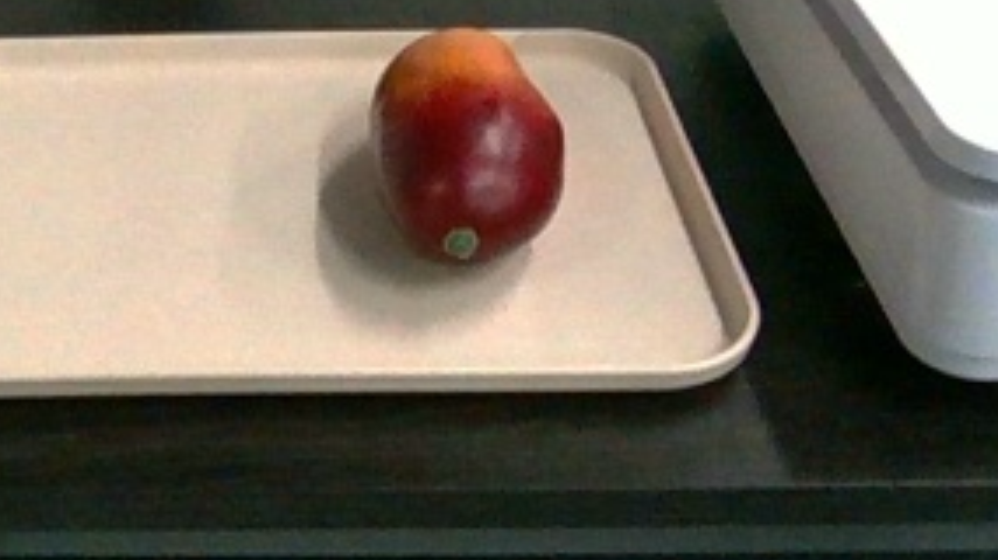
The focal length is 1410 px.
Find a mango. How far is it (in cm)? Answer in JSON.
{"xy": [467, 148], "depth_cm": 44.6}
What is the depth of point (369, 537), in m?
0.394
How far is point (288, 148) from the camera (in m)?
0.539
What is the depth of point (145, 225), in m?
0.498
